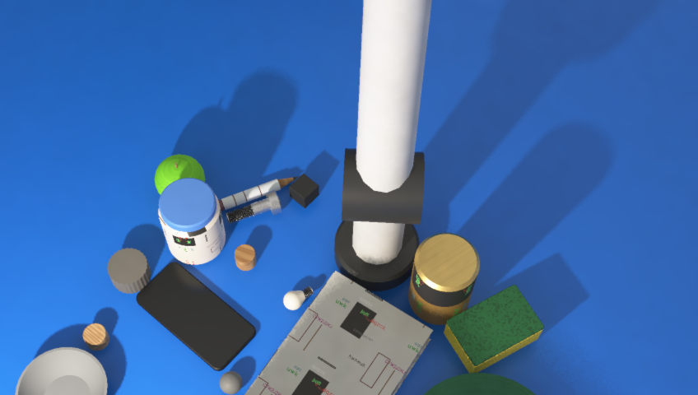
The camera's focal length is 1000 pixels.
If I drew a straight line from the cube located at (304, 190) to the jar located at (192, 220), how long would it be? Roughly 0.169 metres.
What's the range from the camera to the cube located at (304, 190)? Somewhere near 1.263 metres.
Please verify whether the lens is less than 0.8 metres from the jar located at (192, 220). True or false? False.
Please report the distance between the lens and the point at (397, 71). I'd say 0.925 metres.
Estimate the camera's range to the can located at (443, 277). It's about 1.118 metres away.
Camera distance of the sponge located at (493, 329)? Approximately 1.165 metres.
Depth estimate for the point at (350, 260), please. Close to 1.209 metres.
